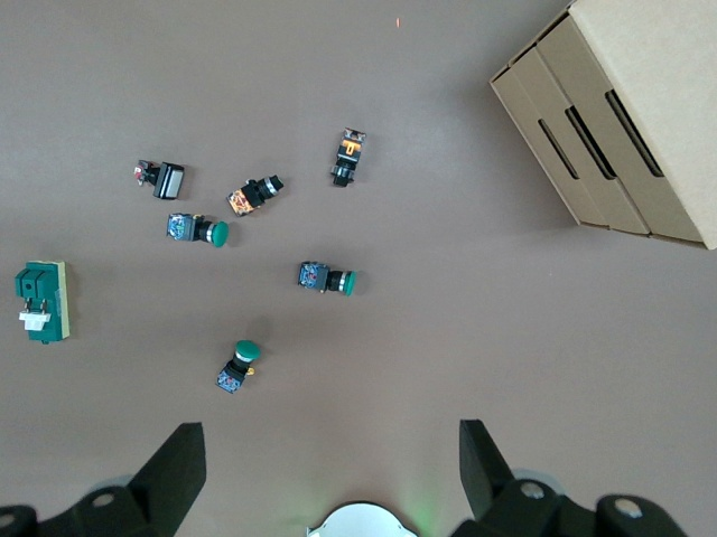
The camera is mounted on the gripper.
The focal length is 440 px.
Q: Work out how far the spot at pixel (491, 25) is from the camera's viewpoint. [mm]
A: 574 millimeters
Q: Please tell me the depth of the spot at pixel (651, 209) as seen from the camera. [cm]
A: 41.9 centimeters
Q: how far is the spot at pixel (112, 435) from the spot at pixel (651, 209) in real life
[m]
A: 0.824 meters
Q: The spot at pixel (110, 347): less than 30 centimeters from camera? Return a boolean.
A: False
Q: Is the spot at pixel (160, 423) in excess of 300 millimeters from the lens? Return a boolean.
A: True
